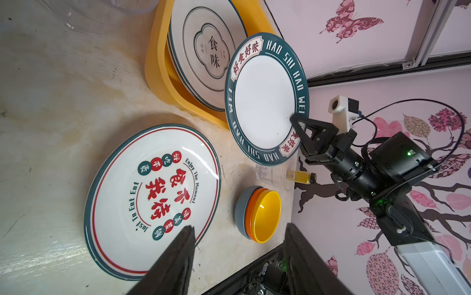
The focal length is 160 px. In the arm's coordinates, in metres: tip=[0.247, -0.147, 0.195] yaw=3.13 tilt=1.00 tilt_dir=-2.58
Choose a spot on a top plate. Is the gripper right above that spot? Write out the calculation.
Top plate: at (206, 30)
Going straight down, the gripper lands at: (120, 187)
Error right in the image ~ 0.120 m
Error up in the image ~ 0.231 m
Image right, in the arm's axes = (cos(yaw), sin(yaw)) = (cos(3.13), sin(3.13)) = (-1.000, 0.012)
Image up, in the arm's axes = (-sin(yaw), cos(yaw)) = (-0.012, -1.000)
Move = error right * image right + error up * image up = 0.120 * (-1.000, 0.012) + 0.231 * (-0.012, -1.000) = (-0.123, -0.230) m
New position = tip + move = (0.247, -0.147) + (-0.123, -0.230) = (0.124, -0.377) m
Distance to move = sqrt((-0.123)**2 + (-0.230)**2) = 0.261 m
Lined up (within 0.02 m)? 0.261 >= 0.02, so no
